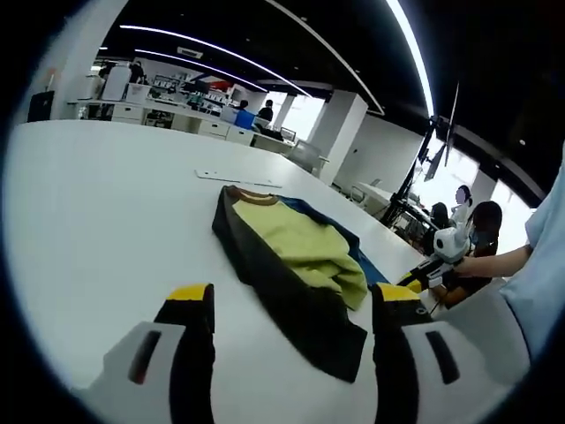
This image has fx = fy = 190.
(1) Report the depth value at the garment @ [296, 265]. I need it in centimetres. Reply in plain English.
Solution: It's about 26.2 cm away.
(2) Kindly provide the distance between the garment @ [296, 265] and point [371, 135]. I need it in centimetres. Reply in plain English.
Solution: I'd say 526.0 cm.
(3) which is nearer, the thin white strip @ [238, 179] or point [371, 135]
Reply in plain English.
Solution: The thin white strip @ [238, 179], by the look of it.
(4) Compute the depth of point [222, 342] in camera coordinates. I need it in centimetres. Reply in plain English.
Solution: The depth is 13.3 cm.
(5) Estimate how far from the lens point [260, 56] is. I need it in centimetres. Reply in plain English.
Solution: Looks like 357.0 cm.
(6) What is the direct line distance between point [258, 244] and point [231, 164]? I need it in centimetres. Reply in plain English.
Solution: It comes to 45.7 cm.
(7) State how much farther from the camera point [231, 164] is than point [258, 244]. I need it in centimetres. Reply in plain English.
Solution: Close to 37.3 cm.
